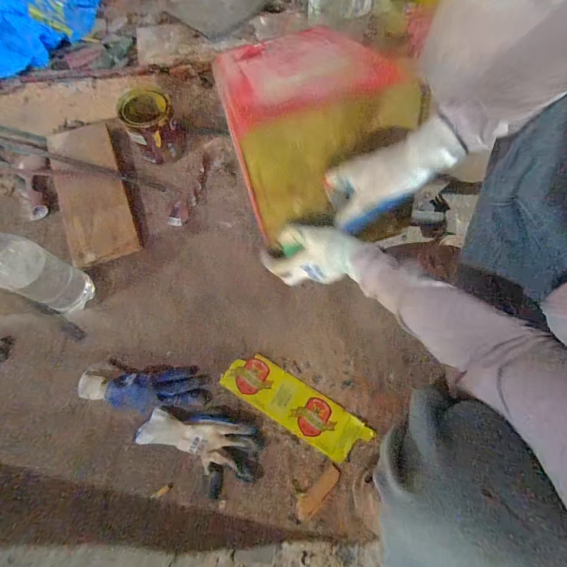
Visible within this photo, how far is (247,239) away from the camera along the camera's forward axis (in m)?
0.681

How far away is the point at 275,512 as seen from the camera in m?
0.508

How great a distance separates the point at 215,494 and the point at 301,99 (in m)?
0.598

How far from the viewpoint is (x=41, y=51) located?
775 millimetres

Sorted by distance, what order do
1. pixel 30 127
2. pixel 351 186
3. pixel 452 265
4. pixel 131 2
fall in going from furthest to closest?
pixel 131 2 → pixel 30 127 → pixel 452 265 → pixel 351 186

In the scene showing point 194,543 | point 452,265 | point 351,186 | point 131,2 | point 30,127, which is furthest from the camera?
point 131,2

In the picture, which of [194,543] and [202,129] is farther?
[202,129]

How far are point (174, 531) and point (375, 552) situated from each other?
0.312m

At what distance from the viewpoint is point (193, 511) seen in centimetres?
50.8

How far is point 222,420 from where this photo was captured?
0.538 meters

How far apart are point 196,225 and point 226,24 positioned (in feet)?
2.022

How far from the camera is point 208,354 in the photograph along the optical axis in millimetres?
600

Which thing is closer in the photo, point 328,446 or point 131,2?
point 328,446

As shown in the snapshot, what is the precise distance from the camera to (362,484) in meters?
0.482

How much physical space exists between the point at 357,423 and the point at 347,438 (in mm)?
30

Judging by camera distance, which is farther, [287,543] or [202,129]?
[202,129]

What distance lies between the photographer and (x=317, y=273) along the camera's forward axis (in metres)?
0.469

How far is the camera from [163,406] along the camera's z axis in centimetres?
54.4

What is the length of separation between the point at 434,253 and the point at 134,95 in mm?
695

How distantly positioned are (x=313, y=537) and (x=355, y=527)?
0.069 m

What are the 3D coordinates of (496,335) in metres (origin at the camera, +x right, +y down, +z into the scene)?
(0.206, 0.051, 0.308)

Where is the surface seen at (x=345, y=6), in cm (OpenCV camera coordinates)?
(13.3, -60.0, 69.1)

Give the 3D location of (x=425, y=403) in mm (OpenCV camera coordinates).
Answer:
(122, 103, 273)
